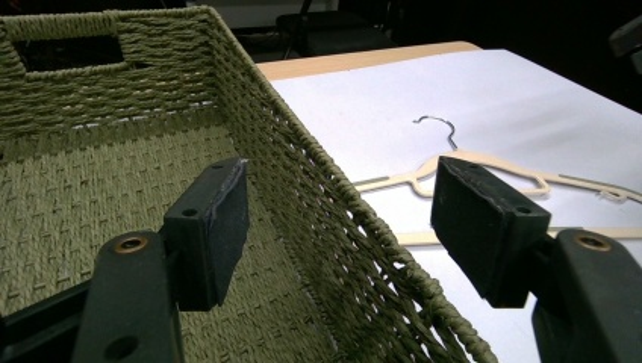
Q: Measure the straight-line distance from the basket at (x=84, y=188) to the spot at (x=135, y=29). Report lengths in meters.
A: 0.157 meters.
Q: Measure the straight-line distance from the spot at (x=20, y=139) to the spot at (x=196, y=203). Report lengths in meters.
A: 0.366 meters.
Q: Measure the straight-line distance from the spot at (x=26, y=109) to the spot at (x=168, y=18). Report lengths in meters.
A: 0.161 meters.
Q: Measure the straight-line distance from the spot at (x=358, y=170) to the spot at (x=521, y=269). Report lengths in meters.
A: 0.275 meters.
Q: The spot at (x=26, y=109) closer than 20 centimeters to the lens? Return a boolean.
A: False
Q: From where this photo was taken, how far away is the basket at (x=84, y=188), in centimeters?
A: 28.9 centimeters.
